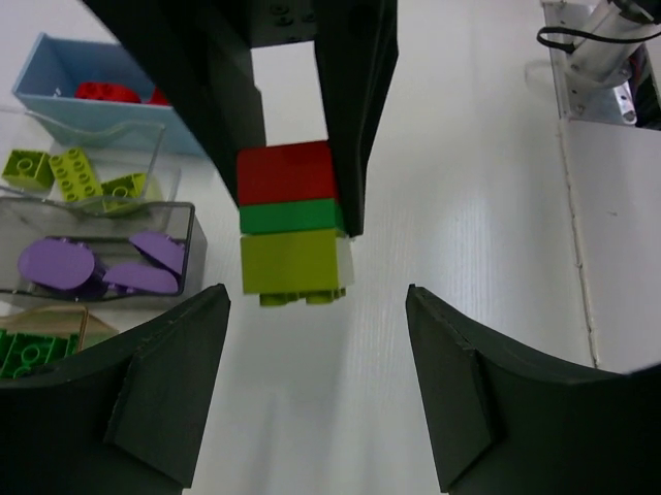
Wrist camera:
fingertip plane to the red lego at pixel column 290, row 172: 0.9 in.
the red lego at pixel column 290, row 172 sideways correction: 0.3 in left.
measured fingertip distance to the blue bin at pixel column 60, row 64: 16.5 in.
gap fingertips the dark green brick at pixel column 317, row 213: 1.4 in.
